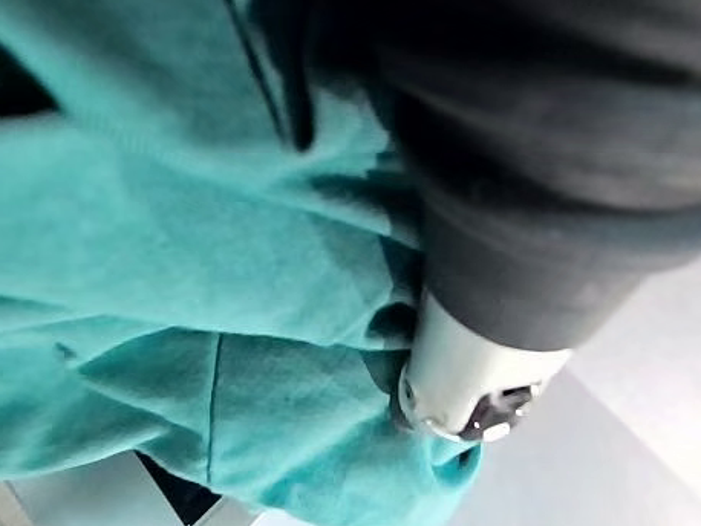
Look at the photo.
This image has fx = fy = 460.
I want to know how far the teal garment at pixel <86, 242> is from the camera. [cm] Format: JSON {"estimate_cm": 7.7}
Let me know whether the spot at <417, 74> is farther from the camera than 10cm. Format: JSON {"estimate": false}
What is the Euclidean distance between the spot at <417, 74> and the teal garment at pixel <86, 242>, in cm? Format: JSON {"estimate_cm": 6.0}
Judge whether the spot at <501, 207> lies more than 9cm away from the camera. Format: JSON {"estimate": false}
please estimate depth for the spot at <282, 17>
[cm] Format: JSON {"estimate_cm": 7.3}
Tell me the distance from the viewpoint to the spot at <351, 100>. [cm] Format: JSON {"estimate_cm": 8.0}
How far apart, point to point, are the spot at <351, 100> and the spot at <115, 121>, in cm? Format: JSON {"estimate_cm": 3.8}
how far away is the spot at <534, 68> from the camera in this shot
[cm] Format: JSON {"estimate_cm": 5.9}
